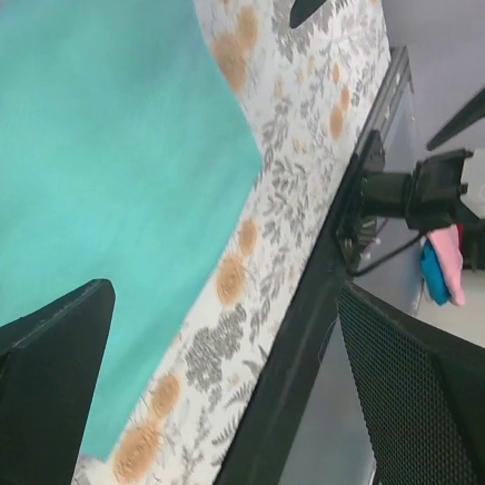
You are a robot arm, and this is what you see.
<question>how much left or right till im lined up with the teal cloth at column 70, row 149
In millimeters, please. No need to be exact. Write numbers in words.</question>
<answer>Seventy-three millimetres to the left</answer>
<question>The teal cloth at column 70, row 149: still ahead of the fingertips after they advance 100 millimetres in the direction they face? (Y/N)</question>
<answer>N</answer>
